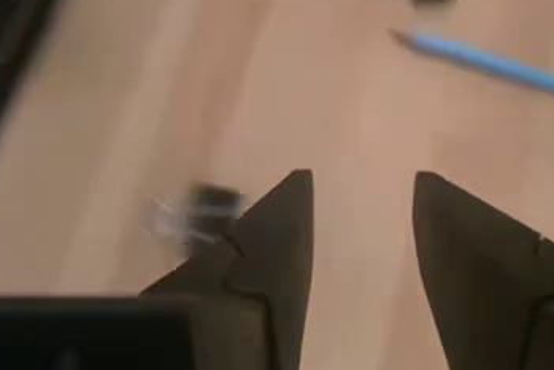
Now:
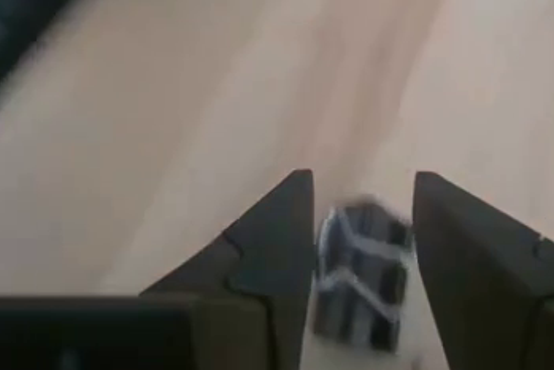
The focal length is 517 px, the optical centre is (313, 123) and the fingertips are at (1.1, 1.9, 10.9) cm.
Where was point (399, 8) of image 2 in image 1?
[229, 46]
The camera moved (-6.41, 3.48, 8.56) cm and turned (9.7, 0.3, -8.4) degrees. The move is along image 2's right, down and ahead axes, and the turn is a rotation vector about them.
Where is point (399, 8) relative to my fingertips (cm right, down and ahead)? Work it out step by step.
Same point in image 1: (229, 46)
Lens distortion: small
Without the rotation = (229, 46) rotated by (-9.7, -0.3, 8.4) degrees = (233, 122)
Disparity in x = 233 - 399 = -166 px
Pixels from centre = 233 - 313 = -80 px
Depth = (focal length * move right - pixels from centre * move ahead) / disparity = (517 * (-6.41) - (-80) * 8.56) / (-166) = (-3313.97 - (-684.8)) / (-166) = -2629.17 / (-166) = 15.8 cm
Right of the camera = (x - centre x) * depth / focal length = (399 - 313) * 15.8 / 517 = 2.6 cm
Down from the camera = (y - centre y) * depth / focal length = (8 - 123) * 15.8 / 517 = -3.5 cm
From the fingertips = (right, down, depth) - fingertips = (2.6, -3.5, 15.8) - (1.1, 1.9, 10.9) = (1.5, -5.4, 4.9) cm
Would closing now pinch that exact spot? no
